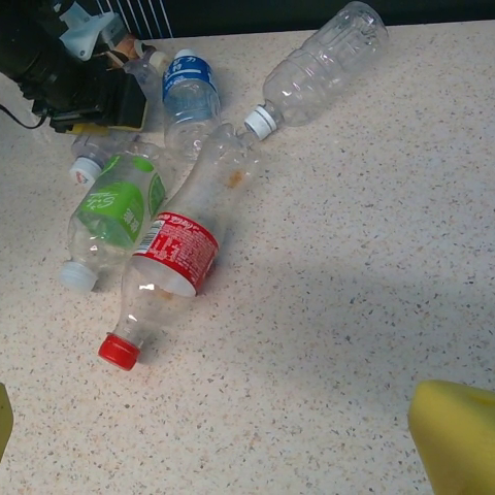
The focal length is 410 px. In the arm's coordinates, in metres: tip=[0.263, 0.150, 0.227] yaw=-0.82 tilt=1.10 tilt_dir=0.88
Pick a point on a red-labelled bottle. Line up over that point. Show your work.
Red-labelled bottle: at (175, 257)
Going straight down, the gripper lands at: (292, 488)
Offset right in the image ≈ -0.065 m
Offset up in the image ≈ 0.155 m
Image right, in the arm's axes = (cos(yaw), sin(yaw)) = (cos(-0.82), sin(-0.82)) = (0.682, -0.731)
Image up, in the arm's axes = (-sin(yaw), cos(yaw)) = (0.731, 0.682)
Move = offset right * image right + offset up * image up = -0.065 * (0.682, -0.731) + 0.155 * (0.731, 0.682) = (0.069, 0.153) m
New position = tip + move = (0.263, 0.150) + (0.069, 0.153) = (0.332, 0.303) m
Distance to move = sqrt(0.069^2 + 0.153^2) = 0.168 m
Lined up before the move (within 0.02 m)? 0.168 >= 0.02, so no
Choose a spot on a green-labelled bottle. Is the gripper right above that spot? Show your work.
Green-labelled bottle: at (113, 211)
Going straight down, the gripper lands at: (292, 488)
Offset right in the image ≈ -0.126 m
Offset up in the image ≈ 0.218 m
Image right, in the arm's axes = (cos(yaw), sin(yaw)) = (cos(-0.82), sin(-0.82)) = (0.682, -0.731)
Image up, in the arm's axes = (-sin(yaw), cos(yaw)) = (0.731, 0.682)
Move = offset right * image right + offset up * image up = -0.126 * (0.682, -0.731) + 0.218 * (0.731, 0.682) = (0.073, 0.241) m
New position = tip + move = (0.263, 0.150) + (0.073, 0.241) = (0.336, 0.391) m
Distance to move = sqrt(0.073^2 + 0.241^2) = 0.252 m
Lined up (within 0.02 m)? 0.252 >= 0.02, so no
